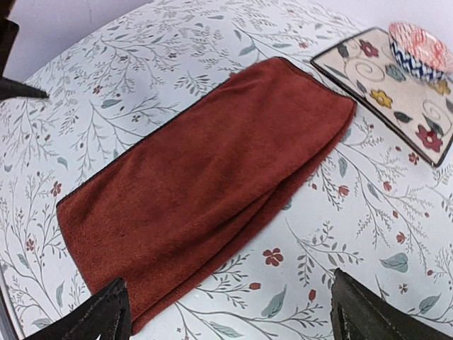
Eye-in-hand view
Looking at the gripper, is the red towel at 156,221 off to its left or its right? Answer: left
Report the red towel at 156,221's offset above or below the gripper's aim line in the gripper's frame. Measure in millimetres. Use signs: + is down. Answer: 42
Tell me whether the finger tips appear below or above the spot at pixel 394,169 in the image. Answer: below
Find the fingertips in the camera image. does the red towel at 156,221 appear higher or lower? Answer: higher
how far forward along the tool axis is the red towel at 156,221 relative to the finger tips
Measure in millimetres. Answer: 102
